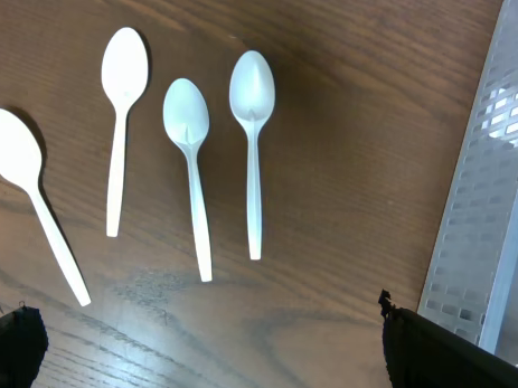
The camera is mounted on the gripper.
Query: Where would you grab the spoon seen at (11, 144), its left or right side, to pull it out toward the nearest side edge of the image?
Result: left
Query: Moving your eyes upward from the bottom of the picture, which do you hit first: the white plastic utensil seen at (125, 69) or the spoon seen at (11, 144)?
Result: the spoon
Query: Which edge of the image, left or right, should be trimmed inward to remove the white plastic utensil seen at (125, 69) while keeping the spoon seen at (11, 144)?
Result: right
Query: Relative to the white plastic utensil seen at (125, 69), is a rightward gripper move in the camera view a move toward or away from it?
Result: away from
